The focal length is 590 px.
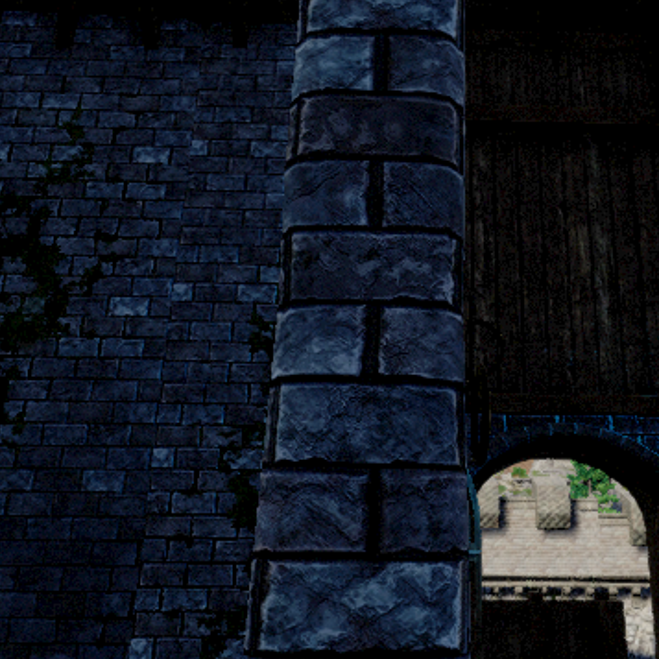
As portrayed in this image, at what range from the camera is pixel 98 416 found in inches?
211

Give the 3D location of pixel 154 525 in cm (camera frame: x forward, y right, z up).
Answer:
(498, -141, -162)

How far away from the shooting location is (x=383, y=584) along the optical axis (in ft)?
3.97

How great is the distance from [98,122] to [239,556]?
14.4ft

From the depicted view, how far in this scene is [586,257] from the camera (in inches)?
213

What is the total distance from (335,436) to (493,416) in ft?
13.1

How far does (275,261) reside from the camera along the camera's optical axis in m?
5.67

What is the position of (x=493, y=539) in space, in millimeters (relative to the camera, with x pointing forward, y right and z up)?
(23496, 6954, -8918)

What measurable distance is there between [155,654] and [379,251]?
442 centimetres

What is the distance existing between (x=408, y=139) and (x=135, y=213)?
192 inches

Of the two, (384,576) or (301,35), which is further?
(301,35)

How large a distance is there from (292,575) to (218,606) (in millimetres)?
3922

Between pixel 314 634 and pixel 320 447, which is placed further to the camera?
pixel 320 447

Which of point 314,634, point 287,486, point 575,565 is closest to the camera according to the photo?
point 314,634

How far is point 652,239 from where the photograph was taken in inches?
212

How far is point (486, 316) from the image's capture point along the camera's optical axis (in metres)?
5.32

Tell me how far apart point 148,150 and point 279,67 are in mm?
1554

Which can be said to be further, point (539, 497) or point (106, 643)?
point (539, 497)

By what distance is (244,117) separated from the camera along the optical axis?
625 cm

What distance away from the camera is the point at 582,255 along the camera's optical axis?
5.41 meters

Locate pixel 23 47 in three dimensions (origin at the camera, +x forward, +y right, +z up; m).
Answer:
(6.81, -2.99, 2.78)

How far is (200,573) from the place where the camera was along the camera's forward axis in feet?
15.7

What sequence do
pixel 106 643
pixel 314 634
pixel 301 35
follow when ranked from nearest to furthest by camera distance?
pixel 314 634 → pixel 301 35 → pixel 106 643
